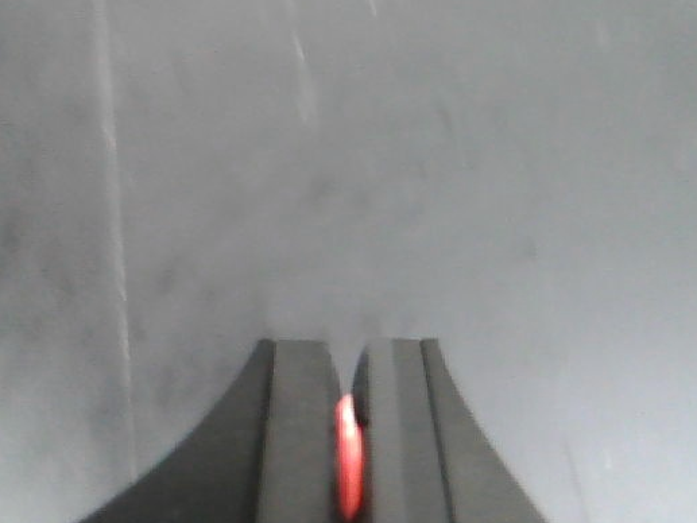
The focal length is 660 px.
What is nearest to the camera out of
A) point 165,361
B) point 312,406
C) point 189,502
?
point 189,502

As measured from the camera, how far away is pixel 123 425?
209mm

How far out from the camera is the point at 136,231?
227 millimetres

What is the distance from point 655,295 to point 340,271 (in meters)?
0.100

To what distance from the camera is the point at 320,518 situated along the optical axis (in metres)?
0.075

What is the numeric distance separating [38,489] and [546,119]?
0.661 feet

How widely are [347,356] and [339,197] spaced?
2.11 inches

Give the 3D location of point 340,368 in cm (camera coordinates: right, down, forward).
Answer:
(-0.3, 3.4, 21.3)

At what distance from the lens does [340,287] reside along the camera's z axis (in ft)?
0.712

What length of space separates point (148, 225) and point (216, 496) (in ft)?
0.548

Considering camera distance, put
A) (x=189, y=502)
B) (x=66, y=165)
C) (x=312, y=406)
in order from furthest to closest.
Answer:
(x=66, y=165) > (x=312, y=406) > (x=189, y=502)

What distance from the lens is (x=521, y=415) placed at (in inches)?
8.01

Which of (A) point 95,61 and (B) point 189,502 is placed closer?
(B) point 189,502

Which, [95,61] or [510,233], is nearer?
[510,233]

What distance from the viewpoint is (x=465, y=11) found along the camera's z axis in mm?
243

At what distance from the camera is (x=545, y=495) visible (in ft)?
0.648

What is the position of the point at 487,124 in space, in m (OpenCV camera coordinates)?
(0.049, -0.048, 0.230)

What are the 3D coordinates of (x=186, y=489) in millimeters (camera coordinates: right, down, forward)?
(-17, 25, 74)

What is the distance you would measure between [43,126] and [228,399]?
0.184m

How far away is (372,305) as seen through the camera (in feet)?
0.704

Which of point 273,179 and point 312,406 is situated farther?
point 273,179

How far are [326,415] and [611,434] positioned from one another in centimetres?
13.9

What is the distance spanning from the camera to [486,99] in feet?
0.764
